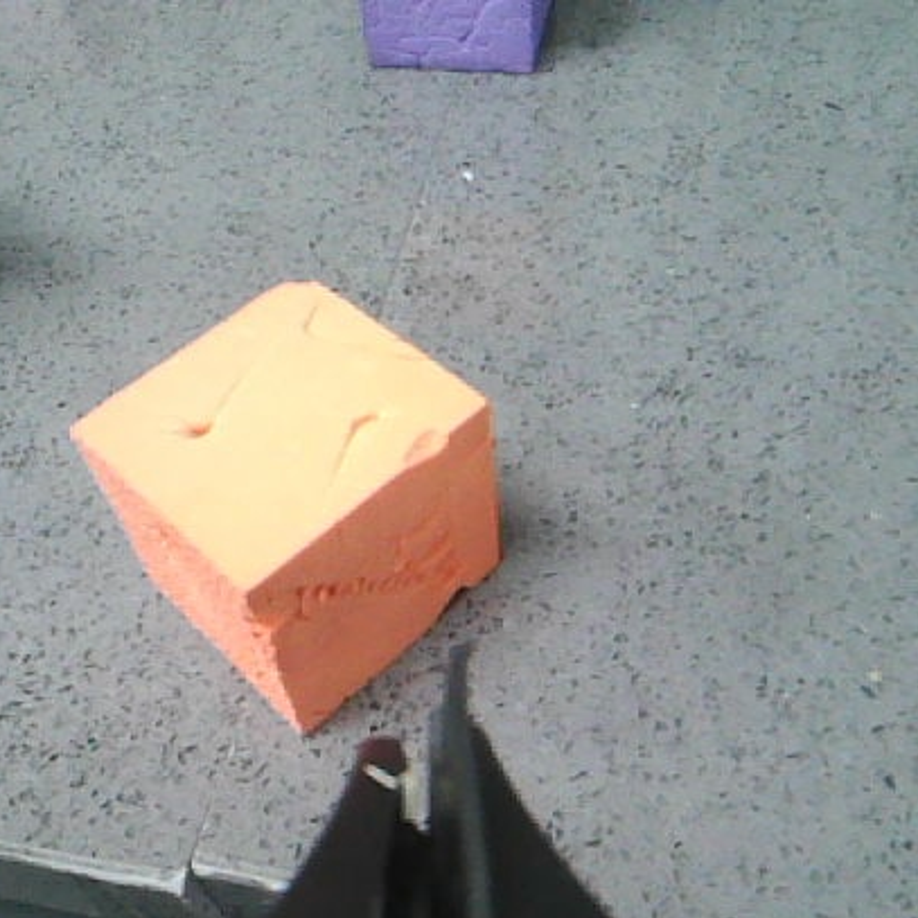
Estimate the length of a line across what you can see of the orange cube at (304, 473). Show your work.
Real size ≈ 8.0 cm
Edges: (188, 346), (434, 616)
Size in the image = √((434 - 188)² + (616 - 346)²) = 365 px
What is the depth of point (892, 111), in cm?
35.3
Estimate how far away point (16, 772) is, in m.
0.247
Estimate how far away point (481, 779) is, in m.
0.100
